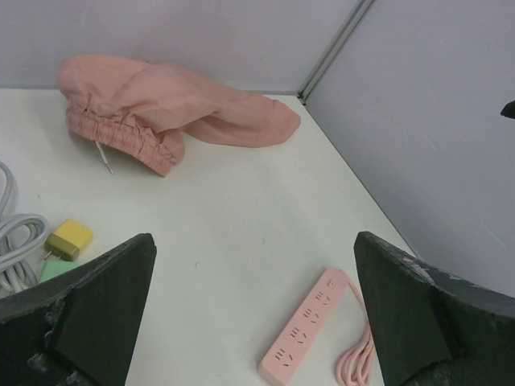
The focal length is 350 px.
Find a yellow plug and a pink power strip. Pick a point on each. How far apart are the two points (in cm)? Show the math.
Yellow plug: at (69, 239), depth ≈ 44.3 cm
Pink power strip: at (280, 362), depth ≈ 46.6 cm
Gap in the image plane ≈ 32.0 cm
Depth gap = 46.6 − 44.3 = 2.3 cm
Straight-line distance = √(gap in the image plane² + depth gap²) = √(32.0² + 2.3²) = 32.1 cm
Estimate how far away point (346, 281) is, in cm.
60.7
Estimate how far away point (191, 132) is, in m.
0.69
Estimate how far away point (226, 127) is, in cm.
70.0
